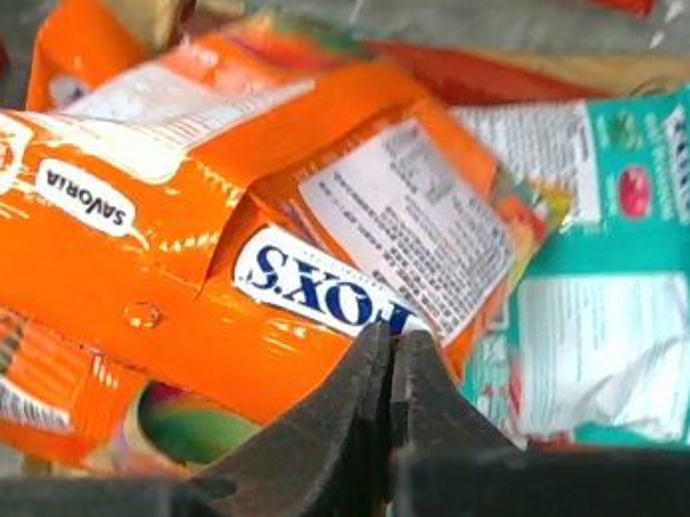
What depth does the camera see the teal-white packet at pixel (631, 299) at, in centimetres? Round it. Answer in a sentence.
By my estimate, the teal-white packet at pixel (631, 299) is 25 centimeters from the camera.

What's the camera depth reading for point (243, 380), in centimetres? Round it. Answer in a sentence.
Relative to the camera, point (243, 380) sits at a depth of 15 centimeters.

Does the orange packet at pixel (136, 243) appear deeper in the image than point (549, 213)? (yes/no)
no

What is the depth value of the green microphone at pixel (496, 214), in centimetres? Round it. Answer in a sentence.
I don't see the green microphone anywhere in the frame.

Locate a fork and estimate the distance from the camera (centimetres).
I don't see the fork anywhere in the frame.

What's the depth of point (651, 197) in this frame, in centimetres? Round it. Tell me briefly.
Point (651, 197) sits 25 centimeters from the camera.

